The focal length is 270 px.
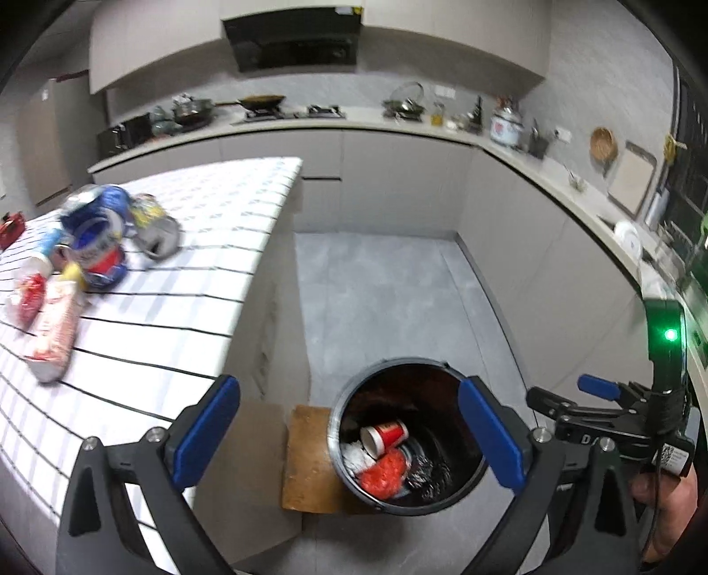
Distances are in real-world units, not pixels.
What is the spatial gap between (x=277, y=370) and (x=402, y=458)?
1.018ft

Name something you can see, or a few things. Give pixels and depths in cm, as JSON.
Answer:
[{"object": "white striped table", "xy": [213, 247], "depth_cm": 27.3}]

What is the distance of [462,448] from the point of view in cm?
40.3

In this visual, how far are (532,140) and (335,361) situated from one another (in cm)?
199.4

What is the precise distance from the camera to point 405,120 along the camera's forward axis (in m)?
1.52

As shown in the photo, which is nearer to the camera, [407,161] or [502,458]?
[502,458]

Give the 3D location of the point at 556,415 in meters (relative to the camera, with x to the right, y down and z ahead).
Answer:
(0.149, 0.080, 0.135)

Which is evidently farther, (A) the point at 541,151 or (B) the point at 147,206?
(A) the point at 541,151

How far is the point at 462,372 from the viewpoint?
1.15 m

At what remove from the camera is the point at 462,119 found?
4.953 feet

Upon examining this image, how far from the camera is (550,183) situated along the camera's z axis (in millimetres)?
826

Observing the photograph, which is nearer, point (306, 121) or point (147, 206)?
point (147, 206)

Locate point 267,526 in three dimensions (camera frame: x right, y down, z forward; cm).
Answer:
(-12.5, 35.9, 30.8)

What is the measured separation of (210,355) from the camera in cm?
18.0

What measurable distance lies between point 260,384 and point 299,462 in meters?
0.25

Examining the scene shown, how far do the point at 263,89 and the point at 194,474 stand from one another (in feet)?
7.49

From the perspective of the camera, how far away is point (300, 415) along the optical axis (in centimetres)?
57.2

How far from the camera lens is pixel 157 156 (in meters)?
1.33
